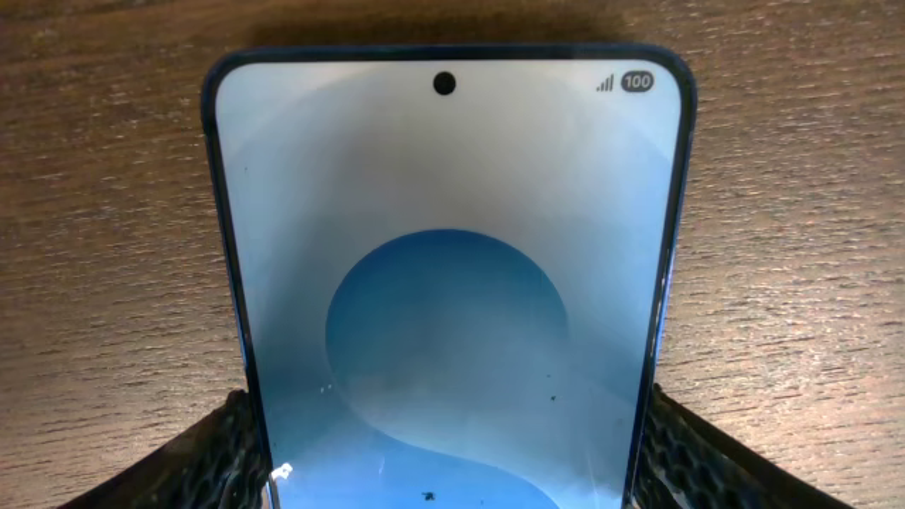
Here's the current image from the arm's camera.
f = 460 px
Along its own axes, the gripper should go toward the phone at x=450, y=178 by 0 mm right and 52 mm up.
